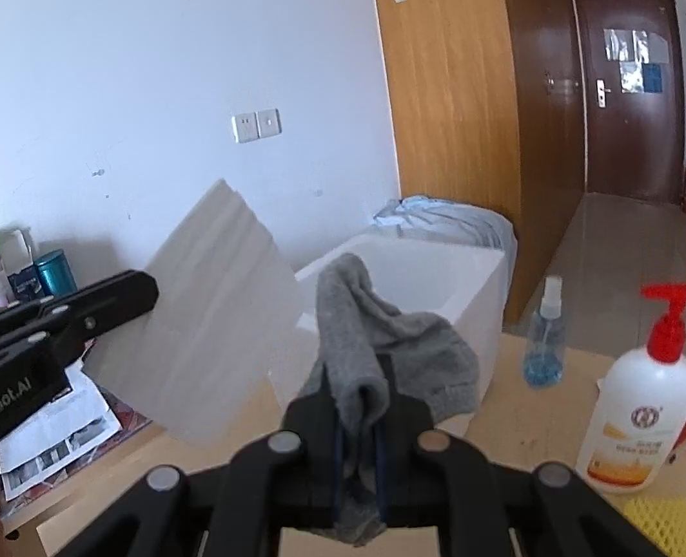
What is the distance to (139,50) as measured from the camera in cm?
81.4

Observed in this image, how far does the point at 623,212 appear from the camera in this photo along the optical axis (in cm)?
273.3

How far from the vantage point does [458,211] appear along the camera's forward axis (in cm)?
157.5

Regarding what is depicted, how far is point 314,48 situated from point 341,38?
0.531ft

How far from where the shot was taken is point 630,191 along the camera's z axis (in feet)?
9.88

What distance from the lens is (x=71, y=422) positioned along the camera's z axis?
43.0 centimetres

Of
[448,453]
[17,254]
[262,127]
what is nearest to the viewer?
[448,453]

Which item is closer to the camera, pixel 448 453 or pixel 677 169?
pixel 448 453

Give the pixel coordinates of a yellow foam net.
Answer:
[664,527]

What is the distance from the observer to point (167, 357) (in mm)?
172

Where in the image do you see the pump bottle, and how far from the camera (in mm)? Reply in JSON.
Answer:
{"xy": [638, 405], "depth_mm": 208}

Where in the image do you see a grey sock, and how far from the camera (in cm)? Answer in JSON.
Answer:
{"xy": [387, 340], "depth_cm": 13.2}

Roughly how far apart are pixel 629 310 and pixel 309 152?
5.523 feet

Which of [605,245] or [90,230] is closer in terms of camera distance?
[90,230]

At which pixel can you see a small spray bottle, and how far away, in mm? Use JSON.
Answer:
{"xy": [545, 340], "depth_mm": 374}

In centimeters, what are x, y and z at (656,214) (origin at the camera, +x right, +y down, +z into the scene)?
(271.2, -53.3, 260.2)

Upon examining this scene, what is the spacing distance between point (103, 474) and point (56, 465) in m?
0.07

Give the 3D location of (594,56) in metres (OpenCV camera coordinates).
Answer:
(2.315, -2.038, 2.664)

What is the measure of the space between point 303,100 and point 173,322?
1283 millimetres

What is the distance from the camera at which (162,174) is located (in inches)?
37.96

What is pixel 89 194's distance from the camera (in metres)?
0.82
